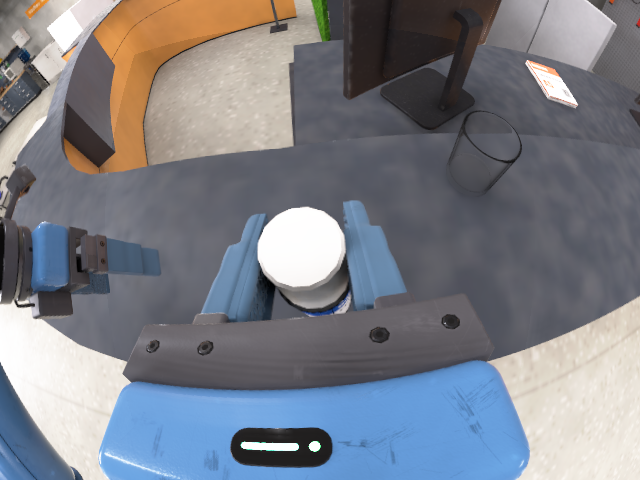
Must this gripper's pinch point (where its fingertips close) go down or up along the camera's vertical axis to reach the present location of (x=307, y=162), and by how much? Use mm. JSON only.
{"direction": "up", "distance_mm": 103}

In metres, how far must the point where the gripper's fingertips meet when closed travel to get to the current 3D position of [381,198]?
0.21

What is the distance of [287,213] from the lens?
0.11 meters

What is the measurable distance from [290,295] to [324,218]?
3.7cm

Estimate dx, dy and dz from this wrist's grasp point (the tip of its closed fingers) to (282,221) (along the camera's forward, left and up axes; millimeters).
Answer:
(-41, 9, 2)

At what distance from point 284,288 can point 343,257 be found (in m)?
0.03

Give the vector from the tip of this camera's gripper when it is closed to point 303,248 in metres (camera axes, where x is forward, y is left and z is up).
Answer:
(-0.046, 0.000, -0.009)

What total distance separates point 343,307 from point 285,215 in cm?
9.4

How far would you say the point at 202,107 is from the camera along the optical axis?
6.587 feet

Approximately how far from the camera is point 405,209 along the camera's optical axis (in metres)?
0.34

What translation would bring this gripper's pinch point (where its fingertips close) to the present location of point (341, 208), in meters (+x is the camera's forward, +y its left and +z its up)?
(0.191, -0.034, 0.034)

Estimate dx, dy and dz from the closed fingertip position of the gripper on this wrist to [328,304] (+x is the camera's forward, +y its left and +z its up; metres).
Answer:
(-0.012, -0.011, -0.040)

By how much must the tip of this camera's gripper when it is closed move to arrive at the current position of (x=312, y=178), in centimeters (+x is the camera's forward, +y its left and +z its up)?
(21.1, 0.4, 7.7)

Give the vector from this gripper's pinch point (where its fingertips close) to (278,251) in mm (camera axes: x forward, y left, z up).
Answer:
(-45, 10, -11)

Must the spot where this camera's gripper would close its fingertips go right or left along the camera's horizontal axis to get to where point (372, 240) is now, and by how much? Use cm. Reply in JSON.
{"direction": "right", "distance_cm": 2.8}

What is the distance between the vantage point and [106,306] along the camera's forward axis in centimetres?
32.9

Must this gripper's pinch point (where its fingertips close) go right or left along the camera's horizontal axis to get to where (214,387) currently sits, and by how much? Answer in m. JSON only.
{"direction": "left", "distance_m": 0.018}

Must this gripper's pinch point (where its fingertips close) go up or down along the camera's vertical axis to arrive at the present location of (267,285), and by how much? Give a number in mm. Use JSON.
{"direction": "down", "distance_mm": 28}

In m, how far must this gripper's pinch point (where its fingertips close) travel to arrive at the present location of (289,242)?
0.04

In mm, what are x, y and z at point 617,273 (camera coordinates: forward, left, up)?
(259, -495, -56)
